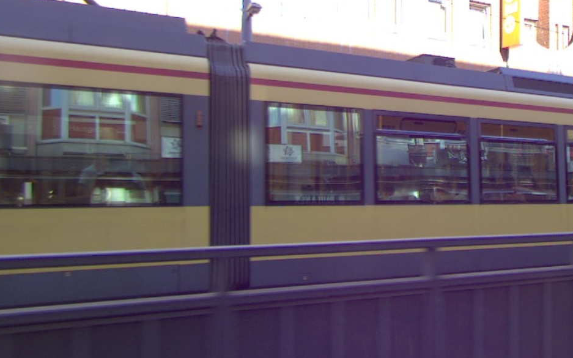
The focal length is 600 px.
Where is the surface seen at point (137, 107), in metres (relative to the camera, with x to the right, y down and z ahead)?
(-2.11, -1.01, 9.44)

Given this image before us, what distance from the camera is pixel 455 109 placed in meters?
8.71

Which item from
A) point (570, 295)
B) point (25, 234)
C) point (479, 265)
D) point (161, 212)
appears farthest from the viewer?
point (479, 265)

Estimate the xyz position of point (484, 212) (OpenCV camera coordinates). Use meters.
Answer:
(2.99, 0.49, 8.80)

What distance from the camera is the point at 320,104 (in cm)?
807

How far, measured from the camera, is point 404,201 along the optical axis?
8.14 metres

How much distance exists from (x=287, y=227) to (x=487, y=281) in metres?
3.62

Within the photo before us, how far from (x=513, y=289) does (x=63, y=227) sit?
19.0ft

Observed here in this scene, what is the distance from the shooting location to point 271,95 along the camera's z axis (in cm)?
781

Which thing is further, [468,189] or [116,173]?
[468,189]

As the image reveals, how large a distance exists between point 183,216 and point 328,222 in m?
1.80

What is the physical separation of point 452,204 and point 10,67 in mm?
5668

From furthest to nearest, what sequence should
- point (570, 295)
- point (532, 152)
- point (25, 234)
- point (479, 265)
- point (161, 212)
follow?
point (532, 152) > point (479, 265) > point (570, 295) > point (161, 212) > point (25, 234)

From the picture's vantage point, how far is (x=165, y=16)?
779 centimetres

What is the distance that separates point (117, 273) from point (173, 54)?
2504mm

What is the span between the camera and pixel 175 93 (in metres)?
7.37

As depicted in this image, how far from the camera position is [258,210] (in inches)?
302

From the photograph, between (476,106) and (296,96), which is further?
(476,106)

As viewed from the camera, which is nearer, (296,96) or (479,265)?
(296,96)

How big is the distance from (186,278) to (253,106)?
7.01ft

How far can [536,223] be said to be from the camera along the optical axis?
9.09 m

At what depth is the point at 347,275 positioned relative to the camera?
26.2ft

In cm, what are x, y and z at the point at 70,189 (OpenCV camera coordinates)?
(-226, 11, 710)
